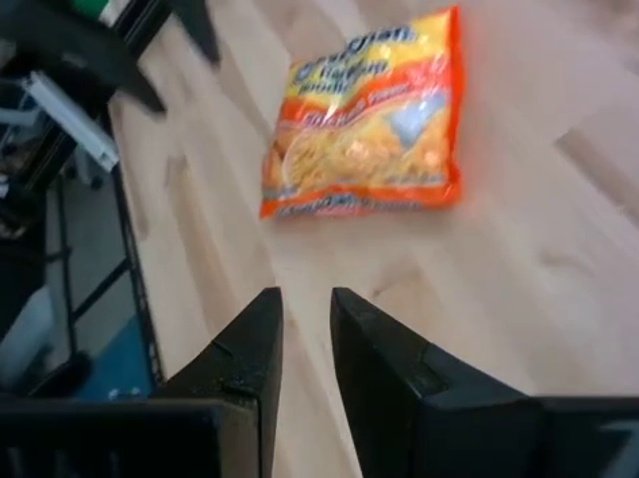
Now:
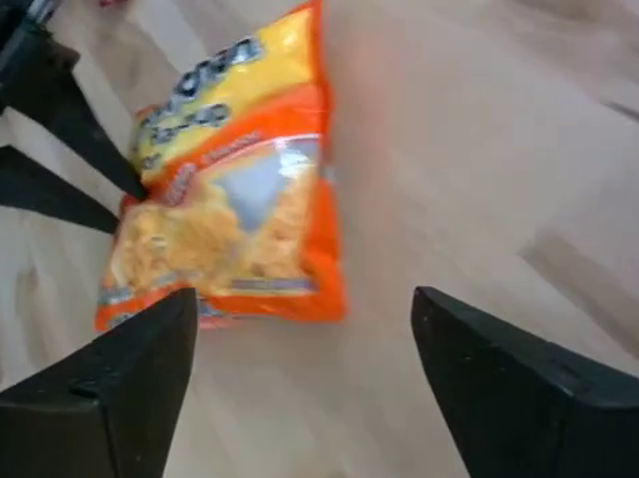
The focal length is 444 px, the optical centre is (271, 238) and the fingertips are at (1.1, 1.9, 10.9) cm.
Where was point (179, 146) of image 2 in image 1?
[348, 84]
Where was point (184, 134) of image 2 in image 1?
[353, 76]
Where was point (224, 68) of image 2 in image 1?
[386, 41]
